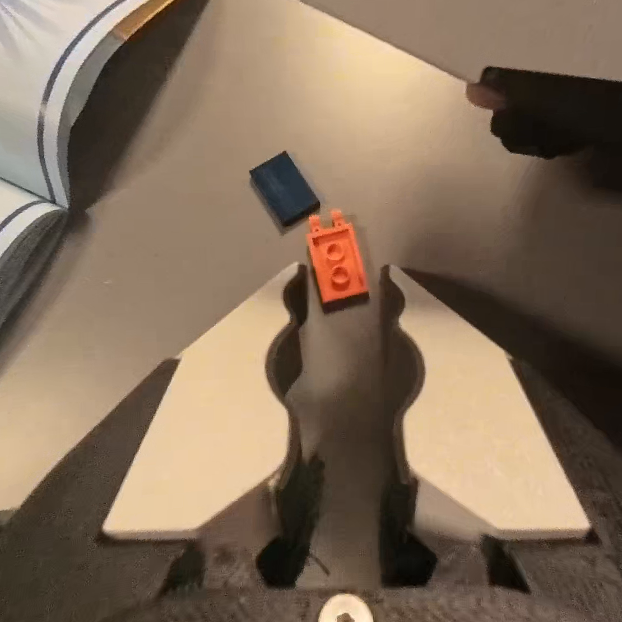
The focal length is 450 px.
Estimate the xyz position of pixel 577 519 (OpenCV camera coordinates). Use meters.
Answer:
(0.039, 0.030, 0.061)

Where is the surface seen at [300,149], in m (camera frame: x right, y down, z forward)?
(-0.002, -0.059, 0.168)

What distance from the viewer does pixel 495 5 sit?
0.255ft

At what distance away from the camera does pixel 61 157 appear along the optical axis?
0.16 m

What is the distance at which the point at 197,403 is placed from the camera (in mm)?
86

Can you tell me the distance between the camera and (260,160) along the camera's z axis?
168 millimetres

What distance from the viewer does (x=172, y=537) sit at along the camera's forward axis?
2.53 inches

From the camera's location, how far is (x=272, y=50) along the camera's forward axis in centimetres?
17.8

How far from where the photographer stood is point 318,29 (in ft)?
0.58

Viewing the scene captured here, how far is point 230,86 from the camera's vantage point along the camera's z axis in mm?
177

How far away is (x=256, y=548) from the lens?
73mm

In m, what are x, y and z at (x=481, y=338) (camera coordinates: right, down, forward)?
(0.039, 0.006, 0.099)
